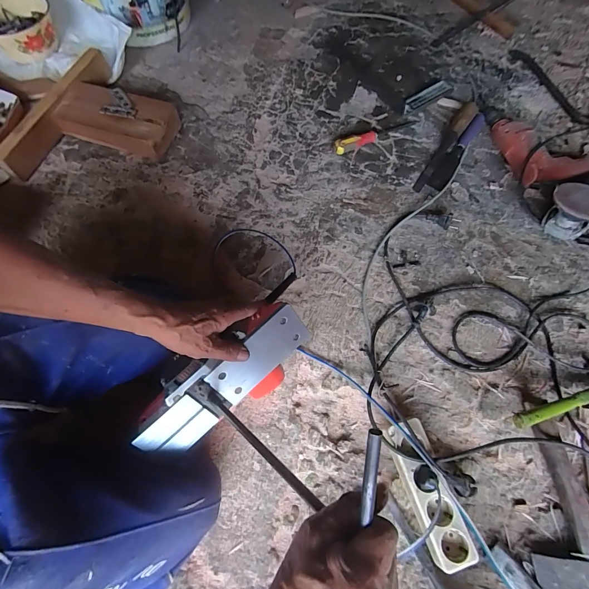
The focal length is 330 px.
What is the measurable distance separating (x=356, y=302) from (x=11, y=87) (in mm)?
956

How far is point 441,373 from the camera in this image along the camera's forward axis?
1.923 feet

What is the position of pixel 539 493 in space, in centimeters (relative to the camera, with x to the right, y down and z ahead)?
(39.5, 32.1, 52.7)

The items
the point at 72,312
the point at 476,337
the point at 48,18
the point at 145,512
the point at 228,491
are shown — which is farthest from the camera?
the point at 48,18

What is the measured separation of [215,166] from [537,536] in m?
0.892

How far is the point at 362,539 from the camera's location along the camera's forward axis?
231 mm

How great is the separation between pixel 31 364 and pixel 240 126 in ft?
2.164

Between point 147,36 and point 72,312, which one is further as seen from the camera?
point 147,36

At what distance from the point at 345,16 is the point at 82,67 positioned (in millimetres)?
733

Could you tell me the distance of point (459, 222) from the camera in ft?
2.265

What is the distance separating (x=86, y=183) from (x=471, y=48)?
1.096 meters

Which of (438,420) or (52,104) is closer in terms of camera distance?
(438,420)

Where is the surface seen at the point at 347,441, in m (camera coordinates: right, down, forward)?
(0.090, 0.249, 0.554)

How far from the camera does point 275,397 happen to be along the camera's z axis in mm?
566

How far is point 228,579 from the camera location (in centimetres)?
47.6

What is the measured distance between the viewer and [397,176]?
2.455ft

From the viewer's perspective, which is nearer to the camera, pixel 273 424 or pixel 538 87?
pixel 273 424

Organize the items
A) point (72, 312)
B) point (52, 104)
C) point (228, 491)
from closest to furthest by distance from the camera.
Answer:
point (72, 312)
point (228, 491)
point (52, 104)

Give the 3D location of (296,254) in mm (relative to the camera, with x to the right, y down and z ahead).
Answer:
(4, -82, 660)

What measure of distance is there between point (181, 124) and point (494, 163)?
29.30 inches

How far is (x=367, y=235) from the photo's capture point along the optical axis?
2.232 feet

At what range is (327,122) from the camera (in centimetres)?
81.0

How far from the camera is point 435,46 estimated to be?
0.920 m
